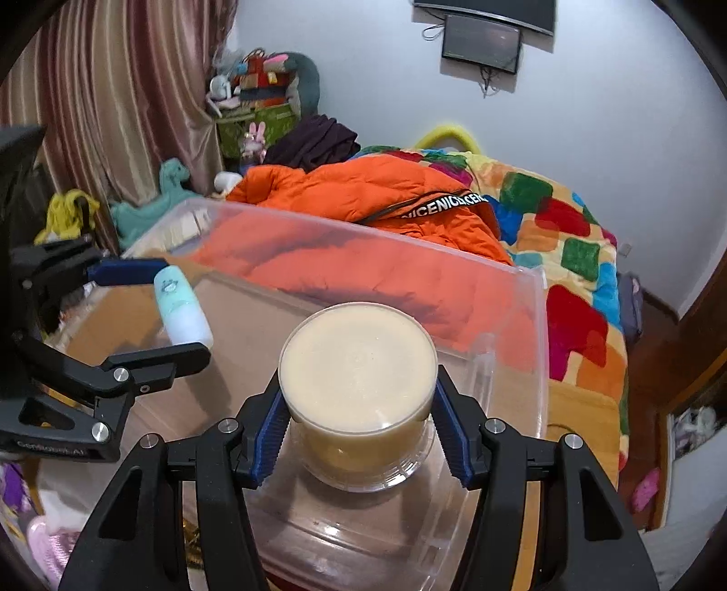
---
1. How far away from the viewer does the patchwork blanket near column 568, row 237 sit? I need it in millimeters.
About 502 mm
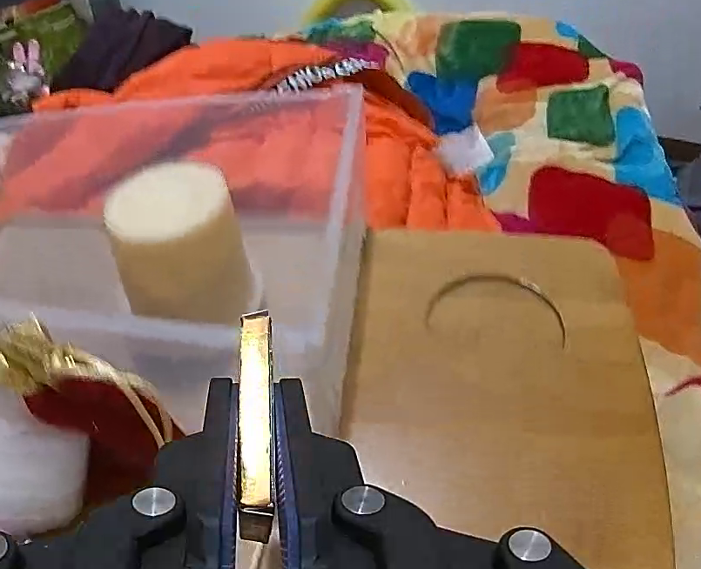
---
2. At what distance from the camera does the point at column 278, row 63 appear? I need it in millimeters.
About 443 mm
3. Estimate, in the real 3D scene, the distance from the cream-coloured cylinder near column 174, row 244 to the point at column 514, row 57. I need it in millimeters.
About 774 mm
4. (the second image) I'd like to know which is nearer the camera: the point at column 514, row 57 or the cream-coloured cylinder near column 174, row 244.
The cream-coloured cylinder near column 174, row 244
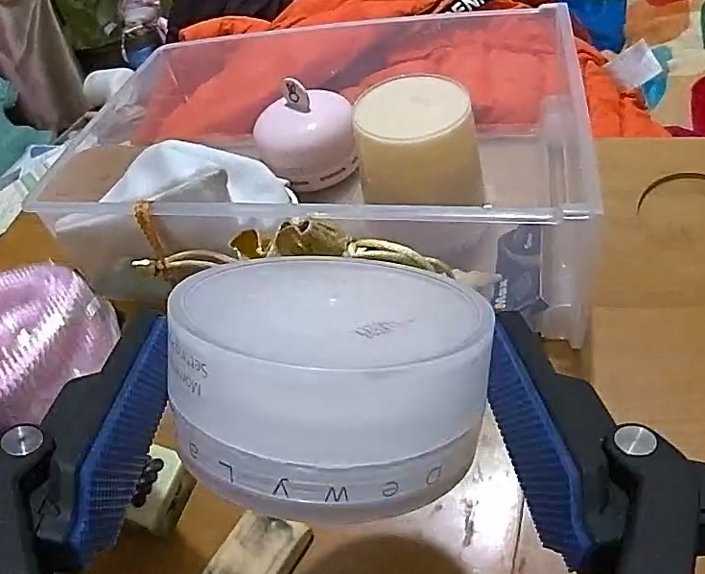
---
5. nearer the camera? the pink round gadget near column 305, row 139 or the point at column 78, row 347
The point at column 78, row 347
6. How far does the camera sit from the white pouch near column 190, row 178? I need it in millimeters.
About 232 mm
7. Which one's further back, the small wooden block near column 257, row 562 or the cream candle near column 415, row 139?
The cream candle
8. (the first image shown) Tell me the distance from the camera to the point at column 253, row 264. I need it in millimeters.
About 207 mm
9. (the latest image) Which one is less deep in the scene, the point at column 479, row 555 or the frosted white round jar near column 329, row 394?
The frosted white round jar near column 329, row 394
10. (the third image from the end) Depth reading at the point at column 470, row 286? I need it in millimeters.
About 149 mm
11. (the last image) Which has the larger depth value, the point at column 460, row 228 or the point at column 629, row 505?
The point at column 460, row 228
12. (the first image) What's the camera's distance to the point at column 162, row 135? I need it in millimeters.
About 1206 mm
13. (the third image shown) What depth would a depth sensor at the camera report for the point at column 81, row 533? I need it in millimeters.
About 66 mm
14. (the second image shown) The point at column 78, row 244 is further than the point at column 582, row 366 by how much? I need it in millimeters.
About 66 mm
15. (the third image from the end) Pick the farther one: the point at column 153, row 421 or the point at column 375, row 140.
The point at column 375, row 140
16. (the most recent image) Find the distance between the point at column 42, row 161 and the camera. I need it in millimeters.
About 913 mm
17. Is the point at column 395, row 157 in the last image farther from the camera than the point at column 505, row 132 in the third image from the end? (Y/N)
N
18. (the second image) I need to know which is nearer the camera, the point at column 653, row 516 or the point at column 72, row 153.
The point at column 653, row 516
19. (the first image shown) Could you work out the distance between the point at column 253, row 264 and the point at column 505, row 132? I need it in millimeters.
About 1597 mm
